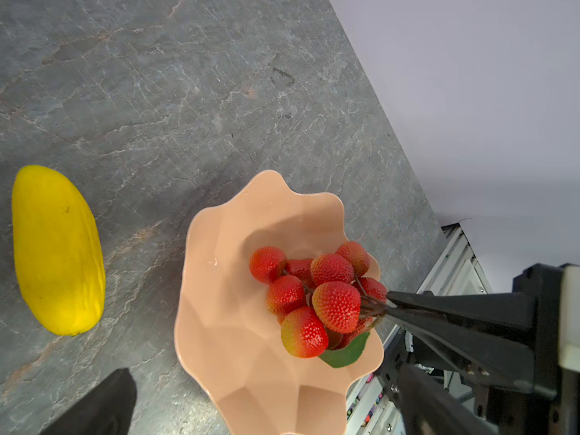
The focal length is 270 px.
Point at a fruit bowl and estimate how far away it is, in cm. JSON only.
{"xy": [275, 393], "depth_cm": 27.1}
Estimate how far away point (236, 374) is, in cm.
26.0
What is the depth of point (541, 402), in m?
0.158
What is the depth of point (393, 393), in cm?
38.9
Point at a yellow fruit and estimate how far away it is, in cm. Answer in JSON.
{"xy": [57, 244], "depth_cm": 19.3}
